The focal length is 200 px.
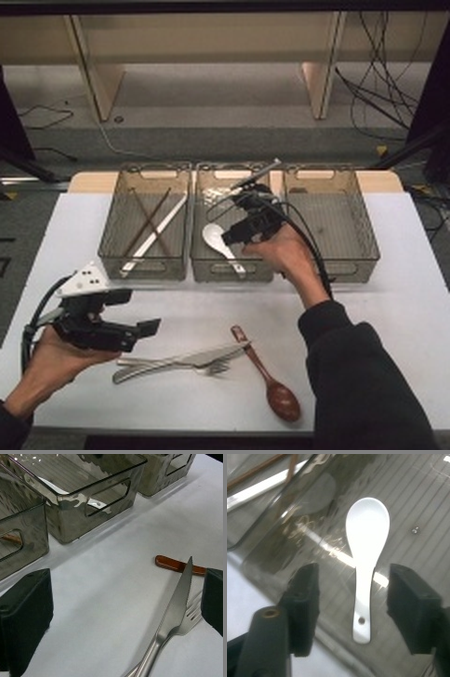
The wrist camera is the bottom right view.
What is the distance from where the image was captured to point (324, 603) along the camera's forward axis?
200 mm

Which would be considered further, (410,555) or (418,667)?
(410,555)

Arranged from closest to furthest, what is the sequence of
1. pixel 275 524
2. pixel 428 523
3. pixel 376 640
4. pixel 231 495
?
pixel 275 524
pixel 376 640
pixel 428 523
pixel 231 495

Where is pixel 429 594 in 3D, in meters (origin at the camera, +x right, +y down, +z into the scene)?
(0.033, 0.011, 0.074)

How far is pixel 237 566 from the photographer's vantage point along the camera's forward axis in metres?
0.229

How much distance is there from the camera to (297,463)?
9.60 inches

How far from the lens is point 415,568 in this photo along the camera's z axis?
0.646ft

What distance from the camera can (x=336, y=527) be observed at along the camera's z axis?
22.1 cm

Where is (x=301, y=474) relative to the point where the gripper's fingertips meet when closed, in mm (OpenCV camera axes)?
(-36, -78, 45)

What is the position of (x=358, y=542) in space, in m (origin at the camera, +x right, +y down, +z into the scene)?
(0.019, -0.022, 0.196)

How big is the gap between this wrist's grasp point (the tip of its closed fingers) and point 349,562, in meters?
0.096

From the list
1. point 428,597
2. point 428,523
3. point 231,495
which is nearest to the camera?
point 428,597

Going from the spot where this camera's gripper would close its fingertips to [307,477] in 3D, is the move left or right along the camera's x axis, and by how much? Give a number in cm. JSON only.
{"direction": "left", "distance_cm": 3.2}

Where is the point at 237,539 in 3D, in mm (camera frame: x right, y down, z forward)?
(-119, -31, 236)

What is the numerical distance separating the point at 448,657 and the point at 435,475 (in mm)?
217

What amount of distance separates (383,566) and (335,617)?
0.069 m

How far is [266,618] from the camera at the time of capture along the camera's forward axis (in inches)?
2.66

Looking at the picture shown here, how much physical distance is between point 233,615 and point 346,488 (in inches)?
7.20

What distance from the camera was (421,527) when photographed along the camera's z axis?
0.208 meters

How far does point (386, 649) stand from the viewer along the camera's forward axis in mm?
180

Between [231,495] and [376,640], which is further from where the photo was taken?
[231,495]

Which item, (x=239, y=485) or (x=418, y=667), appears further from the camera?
(x=239, y=485)

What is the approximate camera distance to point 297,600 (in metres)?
0.073

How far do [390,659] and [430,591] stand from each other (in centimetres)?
12.5

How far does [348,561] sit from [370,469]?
0.115 meters

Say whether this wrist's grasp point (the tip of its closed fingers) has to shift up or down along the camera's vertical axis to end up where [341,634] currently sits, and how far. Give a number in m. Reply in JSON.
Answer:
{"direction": "down", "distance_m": 0.058}

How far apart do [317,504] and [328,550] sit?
4.9 centimetres
